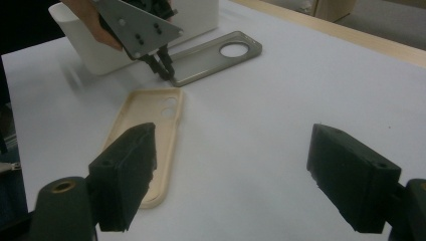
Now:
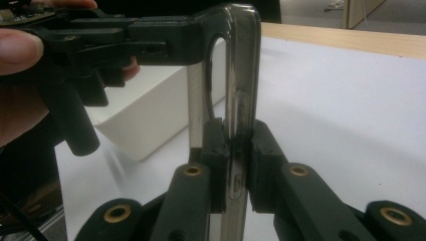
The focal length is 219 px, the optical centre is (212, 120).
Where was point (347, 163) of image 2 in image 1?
[270, 93]
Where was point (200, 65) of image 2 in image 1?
out of view
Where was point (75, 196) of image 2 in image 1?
[26, 96]
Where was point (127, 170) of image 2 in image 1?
[84, 81]
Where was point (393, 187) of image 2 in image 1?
[295, 109]
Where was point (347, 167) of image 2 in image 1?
[270, 96]
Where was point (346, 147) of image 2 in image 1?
[273, 84]
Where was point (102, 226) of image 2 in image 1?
on the gripper
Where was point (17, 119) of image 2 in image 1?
out of view
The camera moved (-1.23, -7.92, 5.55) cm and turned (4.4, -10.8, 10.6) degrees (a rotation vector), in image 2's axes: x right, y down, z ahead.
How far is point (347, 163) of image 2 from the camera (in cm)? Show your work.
Same point in image 1: (270, 93)
Lens distortion: small
With the camera's turn undone = (270, 93) rotated by (-4.4, 10.8, -10.6) degrees = (311, 94)
Parallax in y = 94 - 163 = -69 px
Pixels from centre = 94 - 120 = -26 px
Depth = (focal length * move down - pixels from centre * move ahead) / parallax = (219 * (-7.92) - (-26) * 5.55) / (-69) = (-1734.48 - (-144.3)) / (-69) = -1590.18 / (-69) = 23.0 cm
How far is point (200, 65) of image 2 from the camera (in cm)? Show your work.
Same point in image 1: out of view, so can't triangulate
Depth by eye ≈ 11.4 cm
